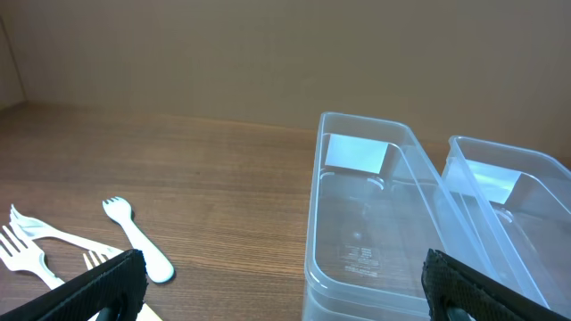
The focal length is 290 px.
In an upside-down mirrored copy of this picture, flipped only top to bottom, which half holds the container at pixel x=385, y=215: left or right? Return JSON.
Answer: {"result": "right"}
If the container at pixel x=385, y=215 must end up exactly halfway across the photo, which way does it travel, right or left? Return JSON.
Answer: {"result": "left"}
